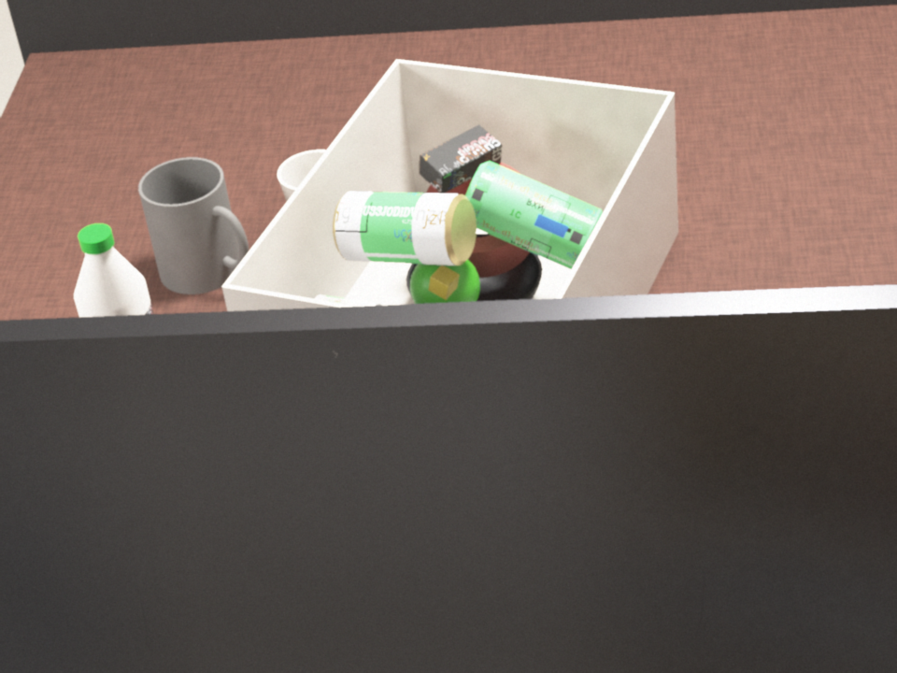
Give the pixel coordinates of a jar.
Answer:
[531, 214]

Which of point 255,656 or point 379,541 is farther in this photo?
point 255,656

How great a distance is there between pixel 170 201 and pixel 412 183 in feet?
0.861

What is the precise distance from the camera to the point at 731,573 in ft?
3.787

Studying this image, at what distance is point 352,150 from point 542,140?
20.4cm

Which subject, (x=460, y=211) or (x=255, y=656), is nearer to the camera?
(x=255, y=656)

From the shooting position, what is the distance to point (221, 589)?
3.915ft

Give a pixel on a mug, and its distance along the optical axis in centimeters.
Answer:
(193, 228), 190.8 centimeters

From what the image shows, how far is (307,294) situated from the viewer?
1837 mm

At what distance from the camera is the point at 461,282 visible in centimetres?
176.9

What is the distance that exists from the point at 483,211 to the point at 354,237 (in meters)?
0.130

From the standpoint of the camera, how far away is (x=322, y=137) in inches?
85.44

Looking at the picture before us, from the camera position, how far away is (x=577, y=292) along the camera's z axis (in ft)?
5.435

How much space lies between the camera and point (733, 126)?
6.896 feet

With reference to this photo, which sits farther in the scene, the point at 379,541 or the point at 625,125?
the point at 625,125

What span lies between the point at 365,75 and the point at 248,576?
118.3cm

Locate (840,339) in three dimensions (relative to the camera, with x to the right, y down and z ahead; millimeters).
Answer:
(216, 2, 1034)

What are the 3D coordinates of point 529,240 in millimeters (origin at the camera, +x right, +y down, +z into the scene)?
(77, -91, 1791)

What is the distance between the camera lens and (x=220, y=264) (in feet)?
6.391
